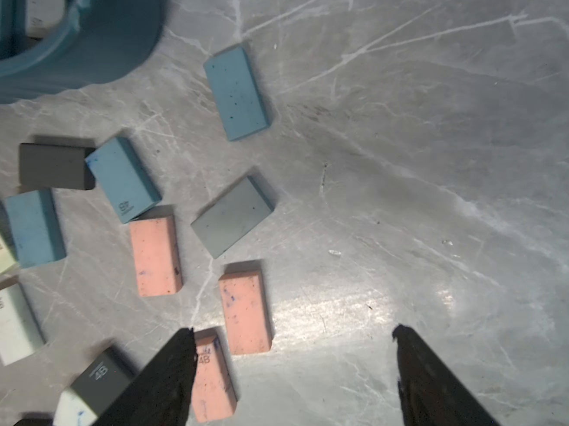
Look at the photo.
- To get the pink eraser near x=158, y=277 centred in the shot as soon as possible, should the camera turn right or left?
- Left.
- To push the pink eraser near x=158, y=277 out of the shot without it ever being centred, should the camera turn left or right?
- Right.
